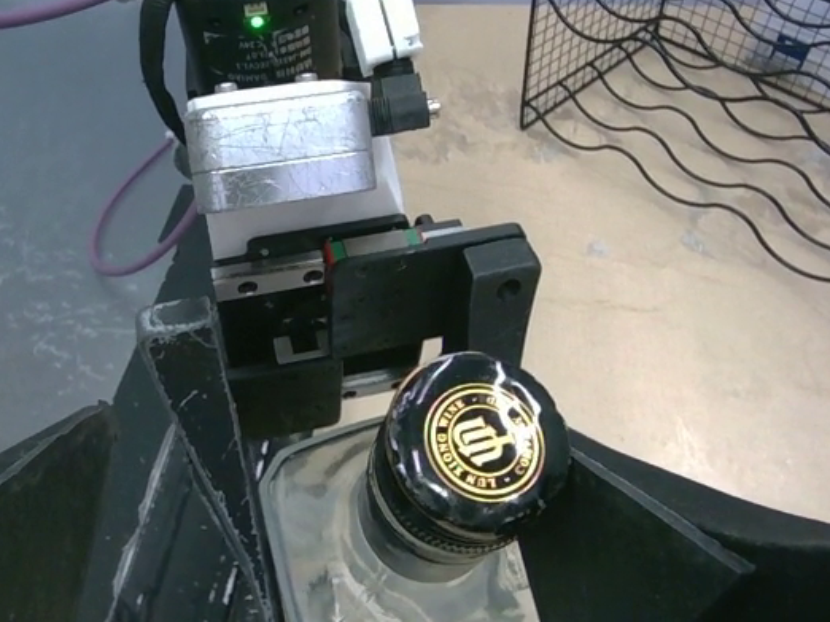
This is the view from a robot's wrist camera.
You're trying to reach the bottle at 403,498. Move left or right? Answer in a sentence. Pretty sure it's right.
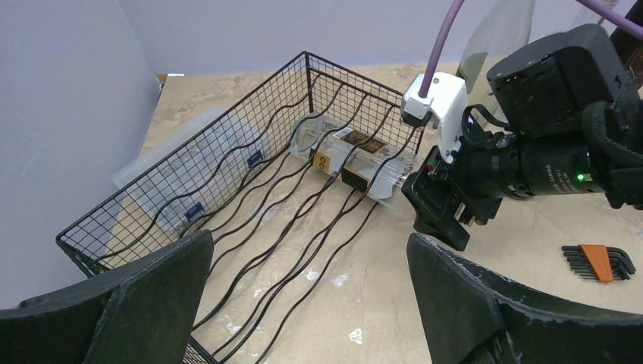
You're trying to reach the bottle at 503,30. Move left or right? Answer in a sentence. Pretty sure it's right.
